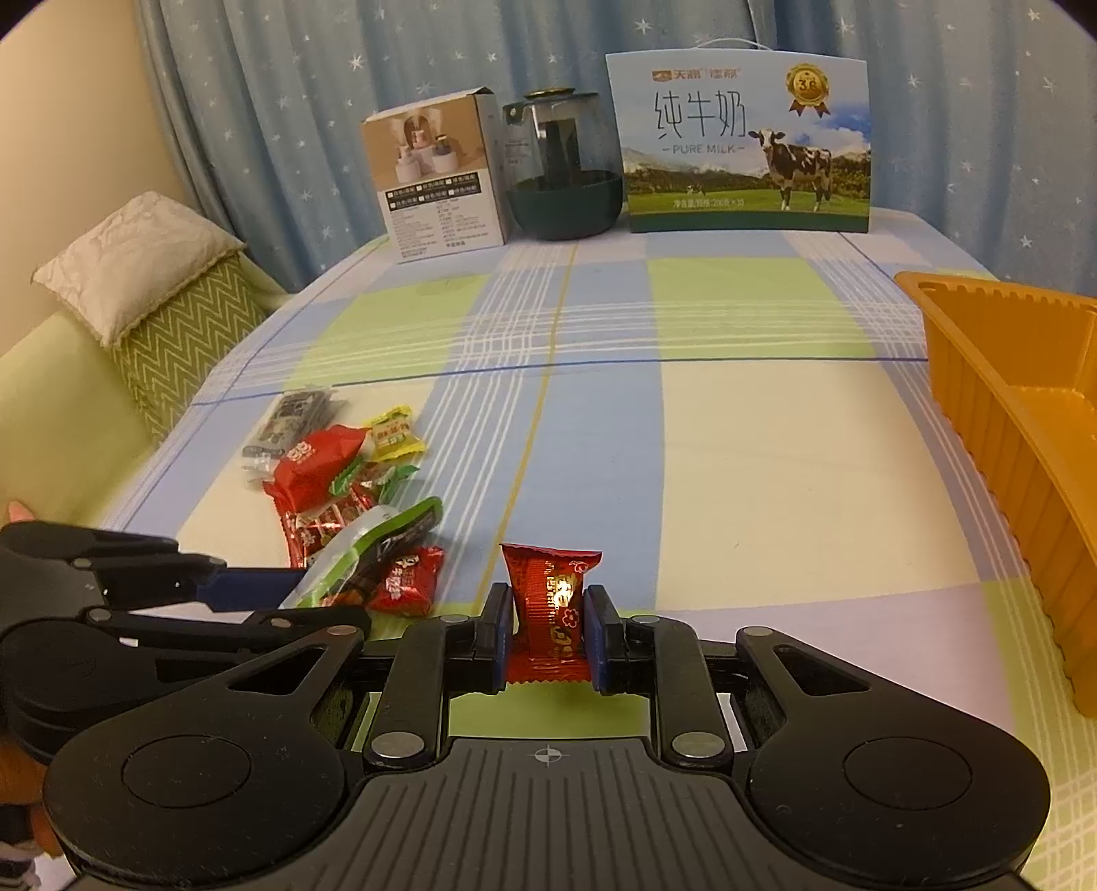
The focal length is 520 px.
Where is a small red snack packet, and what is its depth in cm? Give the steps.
Position in the image: (546, 580)
Endpoints: (551, 550), (551, 680)
Size in the image = 680 - 550 = 130 px
True size ≈ 3.8 cm
Distance = focal length * true size / size in the image = 520 * 3.8 / 130 = 15.2 cm
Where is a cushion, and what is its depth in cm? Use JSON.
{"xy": [173, 351], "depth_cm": 91.7}
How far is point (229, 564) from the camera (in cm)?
24.9
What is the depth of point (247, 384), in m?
0.409
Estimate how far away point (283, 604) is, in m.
0.191
